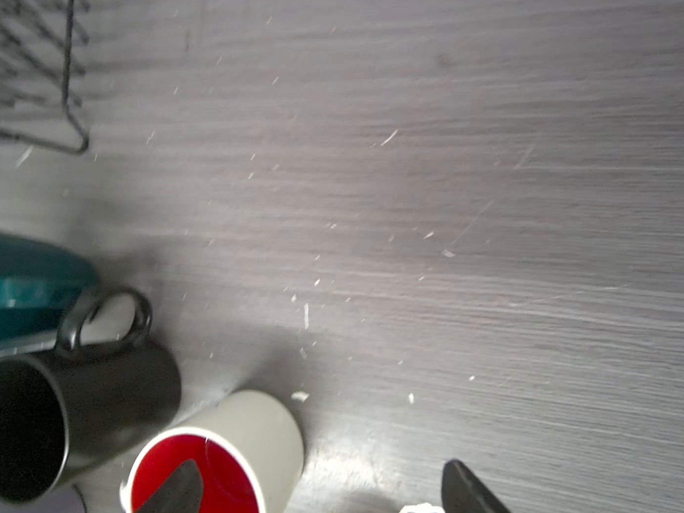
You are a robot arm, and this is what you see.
Question: How much more must the gripper move forward for its fingers to be level with the mug located at (x=63, y=406)?
Answer: 75mm

Question: The gripper needs to line up with the mug located at (x=63, y=406); what side-to-side move does that take?
Answer: 149mm to the left

